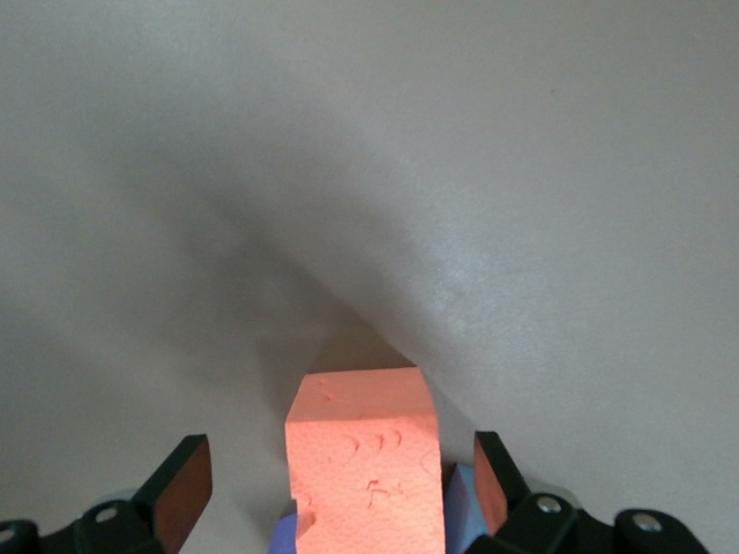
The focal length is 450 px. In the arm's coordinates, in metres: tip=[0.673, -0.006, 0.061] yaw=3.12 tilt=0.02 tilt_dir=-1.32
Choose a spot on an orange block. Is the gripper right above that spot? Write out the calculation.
Orange block: at (364, 450)
Going straight down, the gripper lands at: (343, 436)
Error right in the image ~ 0.008 m
Error up in the image ~ -0.006 m
Image right, in the arm's axes = (cos(yaw), sin(yaw)) = (cos(3.12), sin(3.12)) = (-1.000, 0.022)
Image up, in the arm's axes = (-sin(yaw), cos(yaw)) = (-0.022, -1.000)
Move = error right * image right + error up * image up = 0.008 * (-1.000, 0.022) + (-0.006) * (-0.022, -1.000) = (-0.008, 0.006) m
Target = tip + move = (0.673, -0.006) + (-0.008, 0.006) = (0.665, 0.000) m
Distance to move = sqrt((-0.008)**2 + 0.006**2) = 0.010 m
Lined up (within 0.02 m)? 0.010 < 0.02, so yes
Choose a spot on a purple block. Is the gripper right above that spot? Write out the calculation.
Purple block: at (464, 508)
Going straight down, the gripper lands at: (343, 436)
Error right in the image ~ 0.052 m
Error up in the image ~ -0.047 m
Image right, in the arm's axes = (cos(yaw), sin(yaw)) = (cos(3.12), sin(3.12)) = (-1.000, 0.022)
Image up, in the arm's axes = (-sin(yaw), cos(yaw)) = (-0.022, -1.000)
Move = error right * image right + error up * image up = 0.052 * (-1.000, 0.022) + (-0.047) * (-0.022, -1.000) = (-0.051, 0.048) m
Target = tip + move = (0.673, -0.006) + (-0.051, 0.048) = (0.622, 0.042) m
Distance to move = sqrt((-0.051)**2 + 0.048**2) = 0.070 m
Lined up (within 0.02 m)? 0.070 >= 0.02, so no
